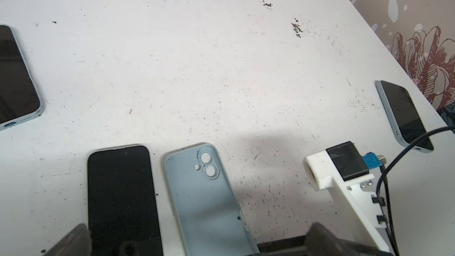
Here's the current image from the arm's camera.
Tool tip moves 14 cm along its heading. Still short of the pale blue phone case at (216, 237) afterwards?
No
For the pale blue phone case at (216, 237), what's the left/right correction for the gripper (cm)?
To line the gripper up with the pale blue phone case at (216, 237), it needs to move 2.5 cm right.
